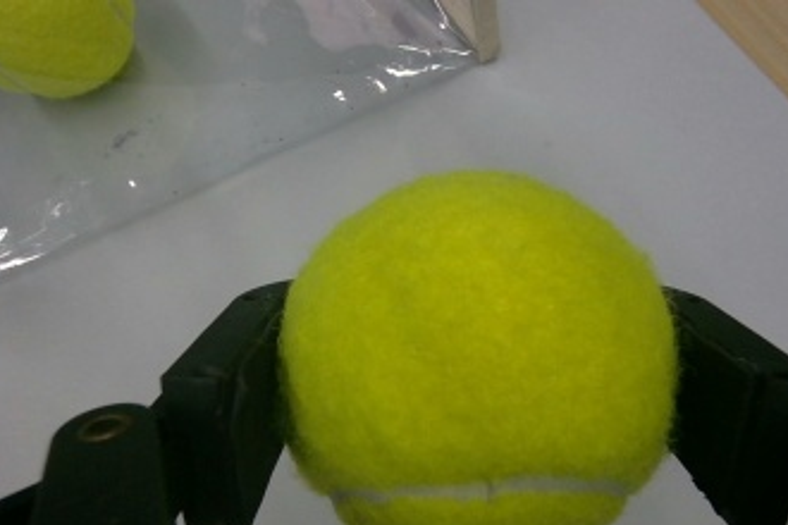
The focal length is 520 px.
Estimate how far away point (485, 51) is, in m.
0.23
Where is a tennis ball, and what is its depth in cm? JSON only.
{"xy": [476, 340], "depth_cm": 6.8}
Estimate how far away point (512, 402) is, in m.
0.07
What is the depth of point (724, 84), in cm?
23.7
